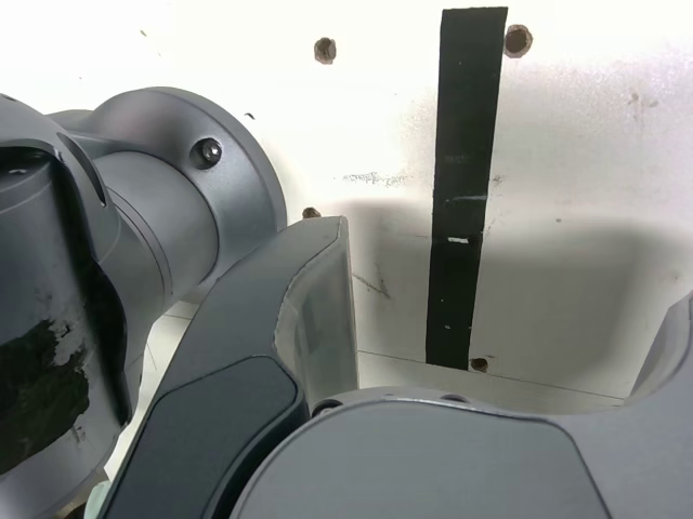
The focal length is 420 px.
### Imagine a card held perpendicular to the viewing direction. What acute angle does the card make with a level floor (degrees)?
34

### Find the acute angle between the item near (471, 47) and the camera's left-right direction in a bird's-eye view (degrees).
87

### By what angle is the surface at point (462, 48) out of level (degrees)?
0

